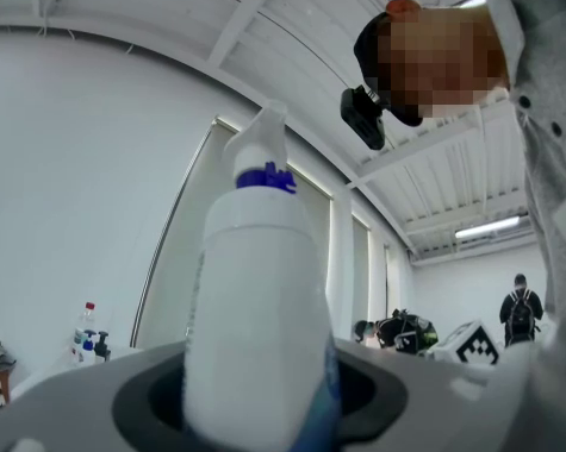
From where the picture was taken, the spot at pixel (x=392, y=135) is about 174.1 centimetres away.
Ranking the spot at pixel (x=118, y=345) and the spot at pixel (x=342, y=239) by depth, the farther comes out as the spot at pixel (x=342, y=239).
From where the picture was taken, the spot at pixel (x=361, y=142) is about 188.3 centimetres away.
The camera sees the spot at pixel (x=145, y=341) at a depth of 65.2 centimetres.
